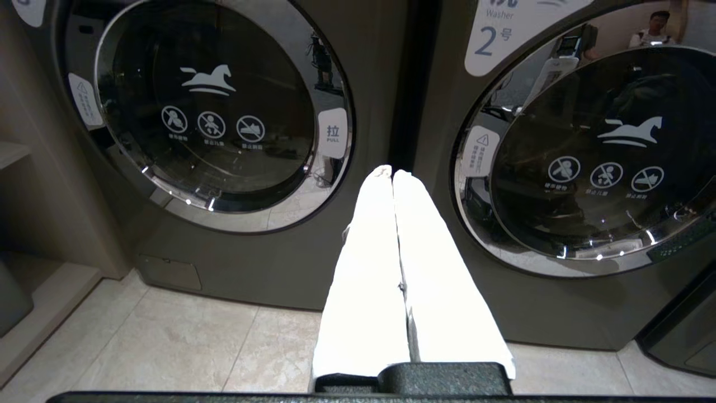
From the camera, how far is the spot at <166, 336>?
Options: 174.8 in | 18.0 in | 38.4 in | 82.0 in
38.4 in
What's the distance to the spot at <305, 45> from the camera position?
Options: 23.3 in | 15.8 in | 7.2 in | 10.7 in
23.3 in
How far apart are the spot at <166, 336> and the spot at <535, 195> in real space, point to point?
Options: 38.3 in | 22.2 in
38.3 in
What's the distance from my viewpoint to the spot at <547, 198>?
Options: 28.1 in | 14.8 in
28.1 in
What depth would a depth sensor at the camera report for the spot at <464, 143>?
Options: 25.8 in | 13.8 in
25.8 in
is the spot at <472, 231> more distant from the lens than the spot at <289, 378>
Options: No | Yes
No
